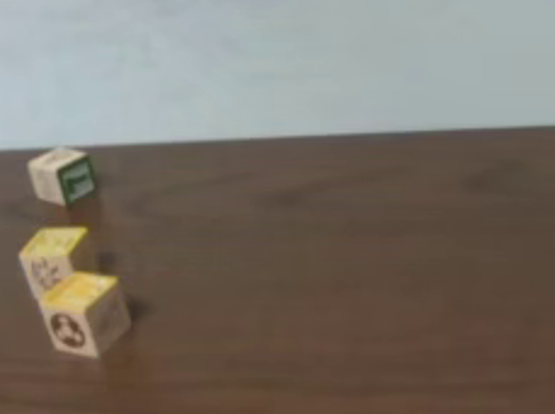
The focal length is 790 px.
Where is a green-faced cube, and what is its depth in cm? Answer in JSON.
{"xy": [61, 175], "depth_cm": 53.4}
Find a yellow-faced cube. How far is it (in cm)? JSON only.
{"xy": [83, 303], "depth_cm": 39.1}
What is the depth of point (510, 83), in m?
0.58
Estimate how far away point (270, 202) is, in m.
0.53
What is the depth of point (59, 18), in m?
0.58
